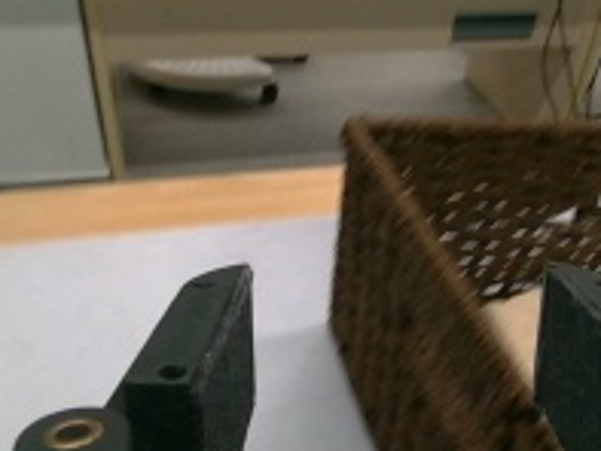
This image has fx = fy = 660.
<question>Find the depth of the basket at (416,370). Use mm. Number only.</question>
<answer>246</answer>
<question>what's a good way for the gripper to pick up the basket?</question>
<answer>pinch one wall at the rim and lift gently</answer>
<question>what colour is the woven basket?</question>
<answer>dark brown</answer>
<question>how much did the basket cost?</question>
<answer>i can't tell what the basket cost from a photo.</answer>
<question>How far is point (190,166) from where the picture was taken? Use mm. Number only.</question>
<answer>1729</answer>
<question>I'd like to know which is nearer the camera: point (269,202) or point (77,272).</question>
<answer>point (77,272)</answer>
